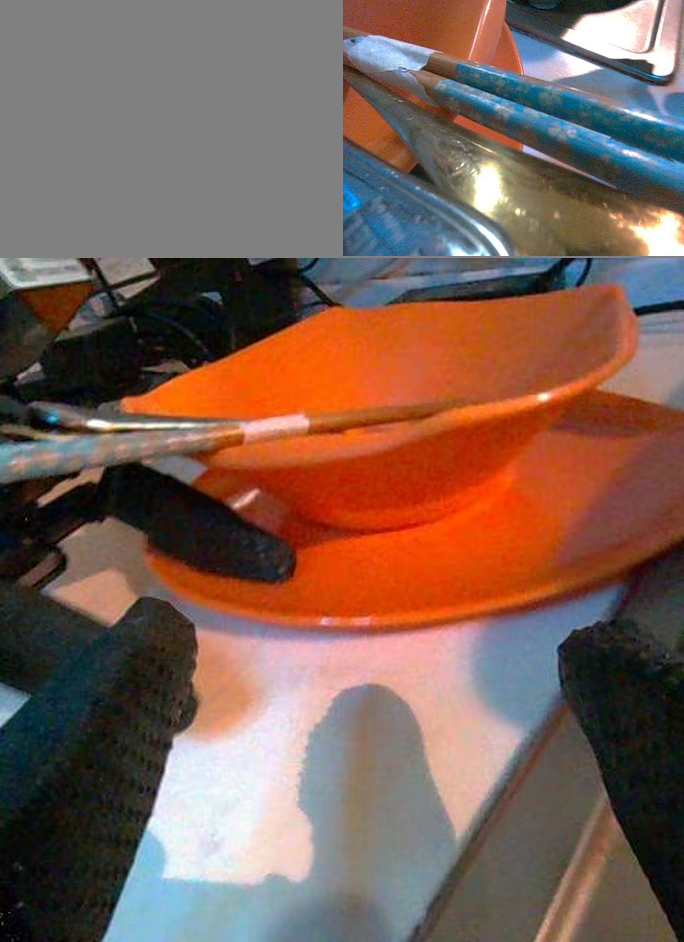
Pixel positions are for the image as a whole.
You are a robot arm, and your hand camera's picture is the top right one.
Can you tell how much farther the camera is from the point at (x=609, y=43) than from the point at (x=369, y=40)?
Around 10.0 cm deeper.

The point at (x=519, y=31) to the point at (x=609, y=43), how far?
It comes to 8.1 cm.

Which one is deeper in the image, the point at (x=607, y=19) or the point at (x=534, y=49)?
The point at (x=607, y=19) sits farther back.

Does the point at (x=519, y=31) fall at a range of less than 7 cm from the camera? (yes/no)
No

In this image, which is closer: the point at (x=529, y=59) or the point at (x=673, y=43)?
Pretty sure it's the point at (x=529, y=59).

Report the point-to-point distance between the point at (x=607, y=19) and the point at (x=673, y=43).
Just about 6.5 cm.

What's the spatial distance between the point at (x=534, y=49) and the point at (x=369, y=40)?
It's about 11.8 cm.

